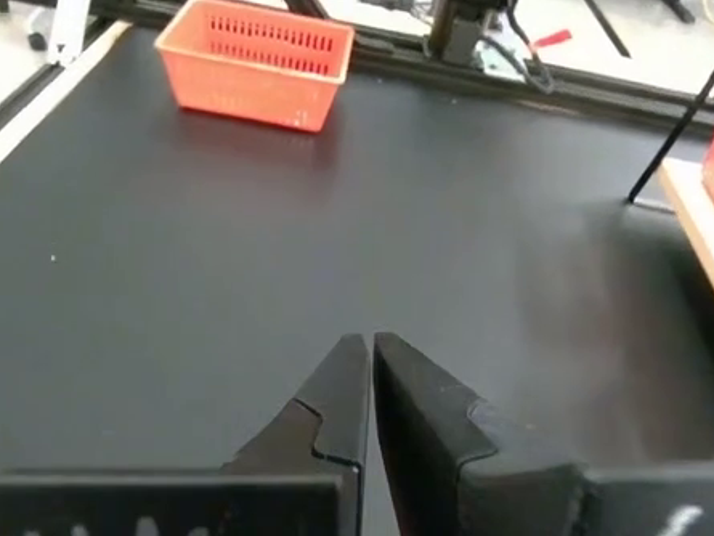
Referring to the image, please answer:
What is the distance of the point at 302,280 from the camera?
33.8cm

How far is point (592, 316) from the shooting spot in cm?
36.3

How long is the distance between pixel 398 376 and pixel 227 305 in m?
0.244

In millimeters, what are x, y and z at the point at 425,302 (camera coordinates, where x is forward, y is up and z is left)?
(344, -23, -44)

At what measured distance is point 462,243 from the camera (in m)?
0.391

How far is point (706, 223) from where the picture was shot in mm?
378

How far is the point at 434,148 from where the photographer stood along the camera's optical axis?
1.544 feet

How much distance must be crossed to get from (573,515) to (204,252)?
32.3cm

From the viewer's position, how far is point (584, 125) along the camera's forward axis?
545 millimetres

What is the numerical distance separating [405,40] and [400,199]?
0.240m

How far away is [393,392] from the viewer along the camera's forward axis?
0.084 meters

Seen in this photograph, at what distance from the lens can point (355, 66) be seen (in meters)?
0.545

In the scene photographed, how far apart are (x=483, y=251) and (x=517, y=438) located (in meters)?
0.333

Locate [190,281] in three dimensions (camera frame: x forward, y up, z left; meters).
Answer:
(0.319, -0.008, 0.104)

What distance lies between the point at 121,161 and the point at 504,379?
31.0 cm

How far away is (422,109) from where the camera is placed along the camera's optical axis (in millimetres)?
513

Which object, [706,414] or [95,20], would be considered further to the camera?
[95,20]

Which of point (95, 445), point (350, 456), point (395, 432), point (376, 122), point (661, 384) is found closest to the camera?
point (350, 456)

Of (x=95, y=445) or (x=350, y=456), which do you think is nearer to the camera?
(x=350, y=456)

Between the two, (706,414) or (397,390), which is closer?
(397,390)

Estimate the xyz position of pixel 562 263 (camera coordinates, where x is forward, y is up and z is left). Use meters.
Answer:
(0.396, 0.003, -0.152)

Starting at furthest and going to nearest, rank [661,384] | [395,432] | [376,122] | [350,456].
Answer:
[376,122], [661,384], [395,432], [350,456]

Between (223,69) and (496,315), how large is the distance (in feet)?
0.922
